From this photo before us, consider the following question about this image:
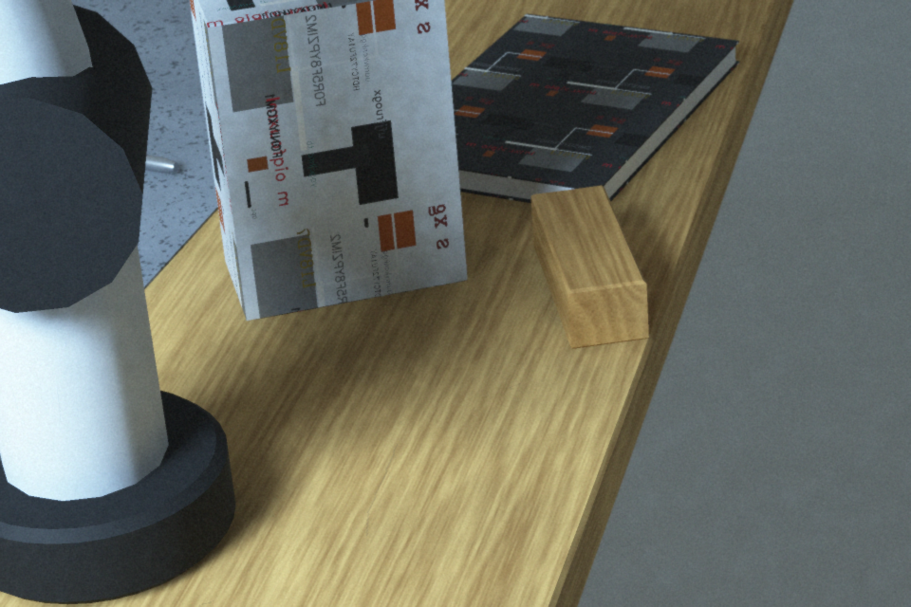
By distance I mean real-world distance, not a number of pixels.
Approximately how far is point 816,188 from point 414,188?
1859 millimetres

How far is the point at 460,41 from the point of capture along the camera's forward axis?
1399 millimetres

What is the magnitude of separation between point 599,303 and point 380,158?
0.395ft

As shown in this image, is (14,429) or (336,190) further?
(336,190)

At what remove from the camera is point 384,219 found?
3.705ft

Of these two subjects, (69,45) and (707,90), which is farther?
(707,90)

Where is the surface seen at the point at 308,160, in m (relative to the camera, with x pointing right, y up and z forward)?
(-0.065, 0.064, 1.106)

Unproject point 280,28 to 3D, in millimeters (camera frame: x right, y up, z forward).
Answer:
(-76, 119, 1074)

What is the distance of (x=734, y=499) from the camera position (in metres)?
2.379

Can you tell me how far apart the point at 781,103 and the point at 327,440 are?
2.166 metres

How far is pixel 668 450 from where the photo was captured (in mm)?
2461

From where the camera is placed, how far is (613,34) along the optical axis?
4.456ft

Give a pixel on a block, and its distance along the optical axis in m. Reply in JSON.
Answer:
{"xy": [589, 267], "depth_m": 1.095}

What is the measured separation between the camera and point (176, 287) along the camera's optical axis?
46.09 inches

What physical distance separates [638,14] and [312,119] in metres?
0.366

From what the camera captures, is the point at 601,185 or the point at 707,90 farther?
the point at 707,90

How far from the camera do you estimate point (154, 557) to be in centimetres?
95.0

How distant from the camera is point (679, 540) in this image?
2.327m
